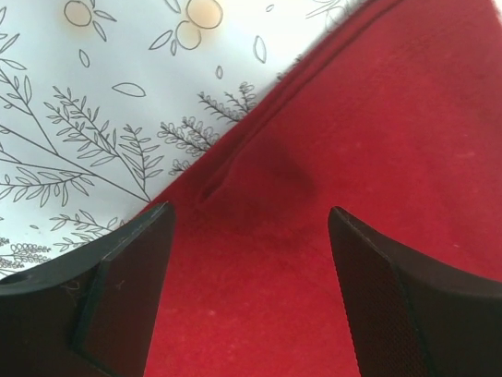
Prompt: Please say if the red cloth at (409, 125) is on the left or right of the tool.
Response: right

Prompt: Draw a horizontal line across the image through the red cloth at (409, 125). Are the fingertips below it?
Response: yes

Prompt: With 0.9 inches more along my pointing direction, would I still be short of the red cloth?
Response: yes

